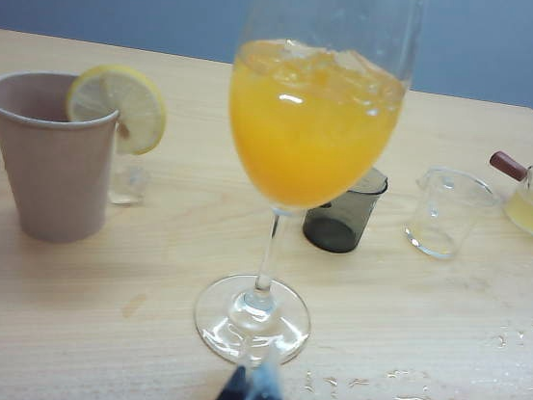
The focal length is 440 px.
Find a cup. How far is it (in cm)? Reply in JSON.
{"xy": [56, 157], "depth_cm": 25.2}
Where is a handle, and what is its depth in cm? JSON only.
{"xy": [501, 160], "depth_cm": 50.2}
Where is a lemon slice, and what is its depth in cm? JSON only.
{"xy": [107, 88], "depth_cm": 26.5}
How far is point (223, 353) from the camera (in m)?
0.252
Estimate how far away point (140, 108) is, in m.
0.271
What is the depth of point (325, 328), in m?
0.288
